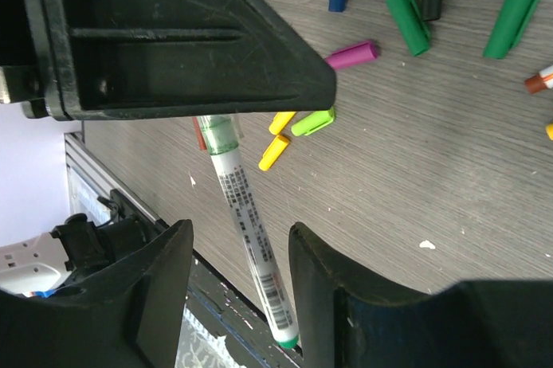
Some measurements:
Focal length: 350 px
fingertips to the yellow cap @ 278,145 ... 17.7 cm
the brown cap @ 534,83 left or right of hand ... right
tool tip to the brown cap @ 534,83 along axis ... 7.6 cm
